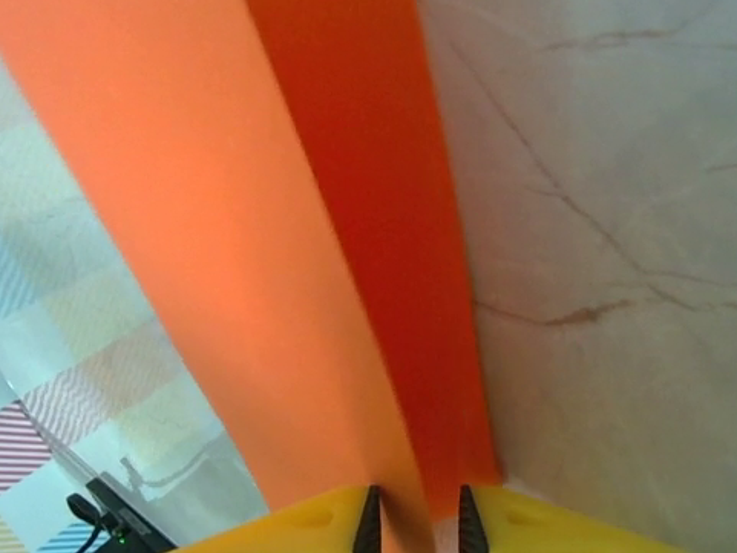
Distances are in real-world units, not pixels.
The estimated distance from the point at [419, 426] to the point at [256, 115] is 48 millimetres.
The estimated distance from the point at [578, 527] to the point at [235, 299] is 71 millimetres.
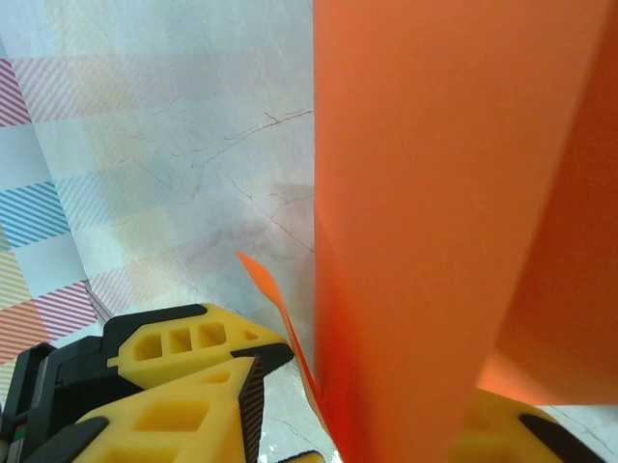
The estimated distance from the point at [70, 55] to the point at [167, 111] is 160 millimetres.
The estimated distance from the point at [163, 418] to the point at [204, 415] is 8 millimetres.
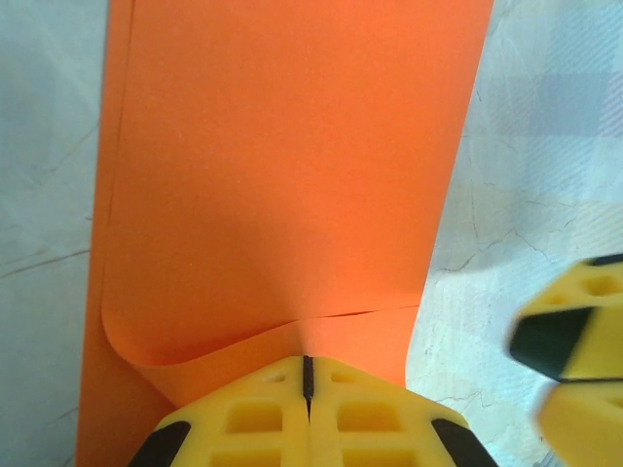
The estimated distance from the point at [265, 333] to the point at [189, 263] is 26 millimetres.
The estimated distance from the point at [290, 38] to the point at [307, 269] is 48 millimetres.
